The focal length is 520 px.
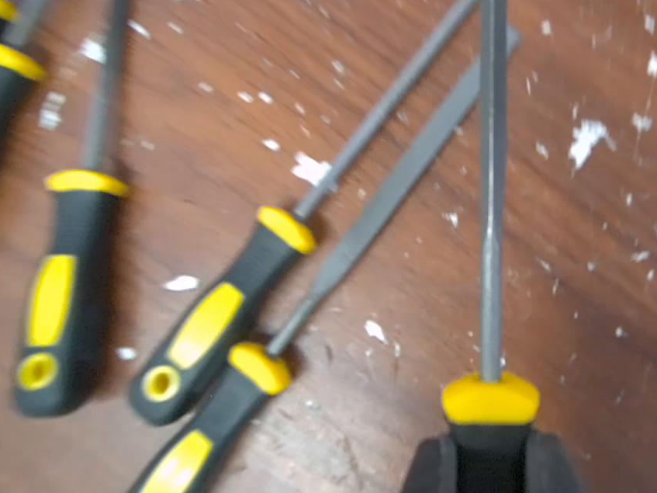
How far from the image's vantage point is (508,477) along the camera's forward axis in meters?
0.083

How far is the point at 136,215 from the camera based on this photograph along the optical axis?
0.184 meters

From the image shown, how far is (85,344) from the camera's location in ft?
0.562

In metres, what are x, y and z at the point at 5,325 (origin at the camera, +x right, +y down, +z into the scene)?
(-0.093, 0.020, 0.191)

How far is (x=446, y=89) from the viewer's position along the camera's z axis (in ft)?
0.535

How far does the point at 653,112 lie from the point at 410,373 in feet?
0.354

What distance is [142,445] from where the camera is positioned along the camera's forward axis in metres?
0.177

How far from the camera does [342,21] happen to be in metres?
0.174

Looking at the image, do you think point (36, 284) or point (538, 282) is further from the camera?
point (36, 284)

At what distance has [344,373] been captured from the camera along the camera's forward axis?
164 mm

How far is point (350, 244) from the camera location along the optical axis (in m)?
0.163

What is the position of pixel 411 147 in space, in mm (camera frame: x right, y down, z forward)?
(27, -29, 162)

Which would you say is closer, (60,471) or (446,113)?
(446,113)

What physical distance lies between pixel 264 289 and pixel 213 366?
23 millimetres

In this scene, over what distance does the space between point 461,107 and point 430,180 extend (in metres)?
0.024

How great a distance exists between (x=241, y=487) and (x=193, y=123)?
10.3 centimetres

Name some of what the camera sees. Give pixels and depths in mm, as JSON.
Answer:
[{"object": "loose files", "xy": [214, 318], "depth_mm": 160}]
